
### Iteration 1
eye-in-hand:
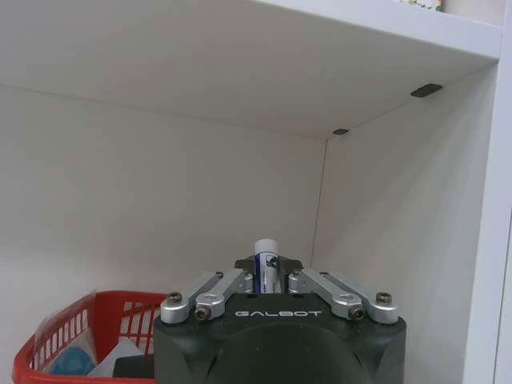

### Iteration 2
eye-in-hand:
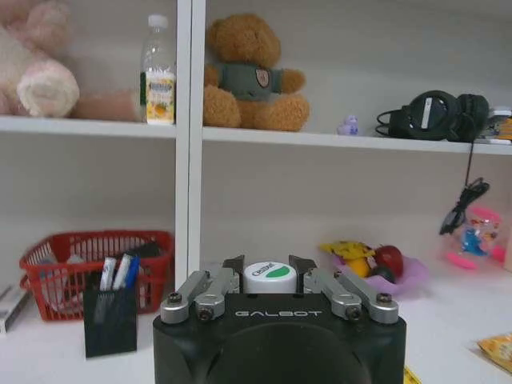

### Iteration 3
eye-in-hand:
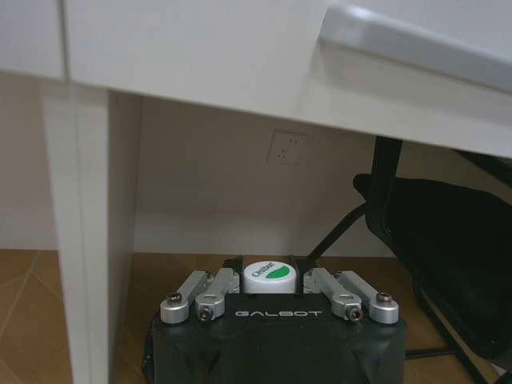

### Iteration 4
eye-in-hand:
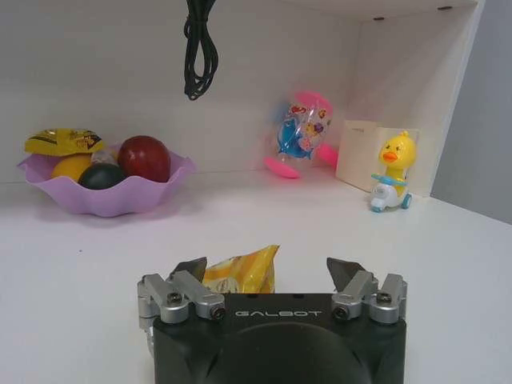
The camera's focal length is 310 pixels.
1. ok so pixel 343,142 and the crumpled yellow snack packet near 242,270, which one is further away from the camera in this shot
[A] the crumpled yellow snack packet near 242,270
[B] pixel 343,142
B
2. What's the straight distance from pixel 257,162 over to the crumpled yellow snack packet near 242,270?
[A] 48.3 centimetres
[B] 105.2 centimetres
A
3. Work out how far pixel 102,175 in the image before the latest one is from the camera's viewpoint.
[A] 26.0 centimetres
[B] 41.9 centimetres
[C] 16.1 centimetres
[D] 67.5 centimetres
A
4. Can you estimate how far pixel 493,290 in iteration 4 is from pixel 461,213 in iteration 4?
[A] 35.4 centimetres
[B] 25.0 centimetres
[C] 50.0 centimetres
B
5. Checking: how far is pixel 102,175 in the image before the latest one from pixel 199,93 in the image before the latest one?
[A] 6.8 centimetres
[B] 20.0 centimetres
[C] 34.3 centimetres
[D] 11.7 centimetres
D
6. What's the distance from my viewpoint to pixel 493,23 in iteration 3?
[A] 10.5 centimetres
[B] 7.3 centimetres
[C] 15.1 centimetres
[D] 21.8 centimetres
D
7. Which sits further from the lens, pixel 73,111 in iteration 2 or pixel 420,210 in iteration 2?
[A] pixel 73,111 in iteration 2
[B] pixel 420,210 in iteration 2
B
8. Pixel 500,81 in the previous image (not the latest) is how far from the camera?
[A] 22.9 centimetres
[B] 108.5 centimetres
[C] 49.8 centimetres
A
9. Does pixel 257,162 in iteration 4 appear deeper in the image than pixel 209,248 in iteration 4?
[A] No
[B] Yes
B
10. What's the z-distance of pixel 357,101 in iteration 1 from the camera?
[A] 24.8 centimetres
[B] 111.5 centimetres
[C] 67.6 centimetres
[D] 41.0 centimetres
A
